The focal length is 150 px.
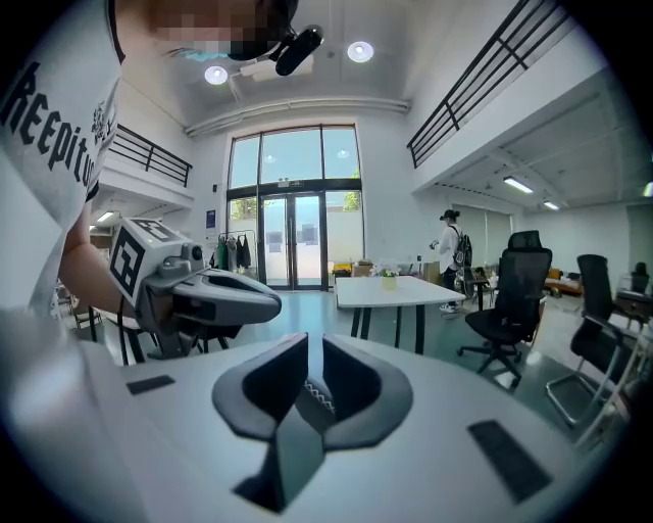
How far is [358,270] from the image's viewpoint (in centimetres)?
322.2

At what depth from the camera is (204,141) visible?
3.235 meters

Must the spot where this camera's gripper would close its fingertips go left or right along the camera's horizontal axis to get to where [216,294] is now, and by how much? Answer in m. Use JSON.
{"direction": "left", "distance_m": 0.076}

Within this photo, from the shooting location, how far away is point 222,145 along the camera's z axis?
128.65 inches

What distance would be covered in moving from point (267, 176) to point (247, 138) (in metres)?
1.523

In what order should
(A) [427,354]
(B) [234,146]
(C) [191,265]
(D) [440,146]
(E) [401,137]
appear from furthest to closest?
1. (B) [234,146]
2. (E) [401,137]
3. (D) [440,146]
4. (A) [427,354]
5. (C) [191,265]

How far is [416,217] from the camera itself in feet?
10.812

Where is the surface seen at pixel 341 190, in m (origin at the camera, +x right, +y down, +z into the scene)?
(0.566, -1.742, 3.596)

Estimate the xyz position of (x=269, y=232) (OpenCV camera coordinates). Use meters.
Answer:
(-1.230, -0.715, 3.759)

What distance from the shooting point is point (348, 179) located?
353.3cm

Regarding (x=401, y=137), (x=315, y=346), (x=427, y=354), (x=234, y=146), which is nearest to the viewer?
(x=427, y=354)

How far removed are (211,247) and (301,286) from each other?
99.29 inches

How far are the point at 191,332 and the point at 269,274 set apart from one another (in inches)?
154.09

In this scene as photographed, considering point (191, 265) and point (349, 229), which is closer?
point (191, 265)

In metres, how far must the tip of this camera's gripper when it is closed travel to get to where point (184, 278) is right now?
0.127

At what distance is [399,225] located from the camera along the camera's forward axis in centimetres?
333.3

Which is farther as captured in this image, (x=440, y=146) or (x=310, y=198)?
(x=310, y=198)

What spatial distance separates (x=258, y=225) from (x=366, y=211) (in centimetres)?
264.9

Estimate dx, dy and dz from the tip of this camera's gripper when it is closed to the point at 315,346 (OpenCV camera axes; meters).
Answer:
(-0.023, 0.918, 1.493)

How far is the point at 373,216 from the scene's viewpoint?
11.007 ft

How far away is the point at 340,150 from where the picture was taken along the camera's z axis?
3499 mm

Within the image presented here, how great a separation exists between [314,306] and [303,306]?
0.701ft

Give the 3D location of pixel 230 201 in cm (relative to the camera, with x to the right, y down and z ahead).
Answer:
(-239.9, -160.1, 369.7)

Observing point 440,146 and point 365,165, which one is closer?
point 440,146

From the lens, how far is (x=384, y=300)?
71.4 cm

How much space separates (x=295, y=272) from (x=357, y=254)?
63.28 inches

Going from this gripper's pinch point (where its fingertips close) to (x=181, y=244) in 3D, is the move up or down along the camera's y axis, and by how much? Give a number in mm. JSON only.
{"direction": "up", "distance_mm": 71}
